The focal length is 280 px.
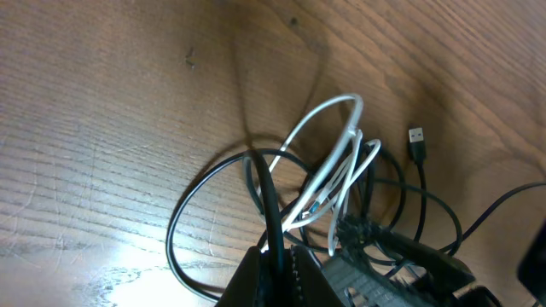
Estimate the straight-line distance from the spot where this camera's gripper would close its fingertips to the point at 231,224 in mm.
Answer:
130

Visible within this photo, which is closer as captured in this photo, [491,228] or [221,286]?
[221,286]

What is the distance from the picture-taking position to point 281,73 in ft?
0.68

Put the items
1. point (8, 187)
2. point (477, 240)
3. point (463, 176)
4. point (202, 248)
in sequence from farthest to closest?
point (477, 240) > point (463, 176) > point (202, 248) > point (8, 187)

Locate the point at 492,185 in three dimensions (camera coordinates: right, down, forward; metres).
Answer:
(0.252, 0.035, 0.319)

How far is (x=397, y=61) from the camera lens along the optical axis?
0.24m

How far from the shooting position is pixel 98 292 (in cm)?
19.6

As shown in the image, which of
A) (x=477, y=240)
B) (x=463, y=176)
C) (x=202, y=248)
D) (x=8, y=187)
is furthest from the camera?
(x=477, y=240)

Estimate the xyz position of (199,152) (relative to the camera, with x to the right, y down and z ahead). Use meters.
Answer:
(-0.055, -0.002, 0.199)

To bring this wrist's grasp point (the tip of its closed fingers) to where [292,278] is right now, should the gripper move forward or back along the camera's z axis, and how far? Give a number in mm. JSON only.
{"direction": "back", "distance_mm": 28}

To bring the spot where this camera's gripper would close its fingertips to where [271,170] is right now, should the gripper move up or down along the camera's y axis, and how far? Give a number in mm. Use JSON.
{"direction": "up", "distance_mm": 22}

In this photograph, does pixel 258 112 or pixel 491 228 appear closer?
pixel 258 112

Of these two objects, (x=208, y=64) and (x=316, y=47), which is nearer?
(x=208, y=64)

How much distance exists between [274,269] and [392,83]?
21.6cm

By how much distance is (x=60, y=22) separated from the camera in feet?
0.52

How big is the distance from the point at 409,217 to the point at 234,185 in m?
0.19

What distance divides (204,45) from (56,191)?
0.438ft

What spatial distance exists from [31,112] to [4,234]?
0.257ft

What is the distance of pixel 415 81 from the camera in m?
0.25

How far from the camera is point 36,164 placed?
0.550 feet

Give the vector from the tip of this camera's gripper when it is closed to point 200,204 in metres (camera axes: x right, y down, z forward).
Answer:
(-0.056, 0.003, 0.112)

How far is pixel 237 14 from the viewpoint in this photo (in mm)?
189

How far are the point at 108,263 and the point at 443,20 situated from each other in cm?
34.0

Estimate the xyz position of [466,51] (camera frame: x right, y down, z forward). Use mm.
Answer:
(184, -100, 265)

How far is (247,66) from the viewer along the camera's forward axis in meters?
0.20

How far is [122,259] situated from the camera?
19.6cm

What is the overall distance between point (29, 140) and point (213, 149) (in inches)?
4.30
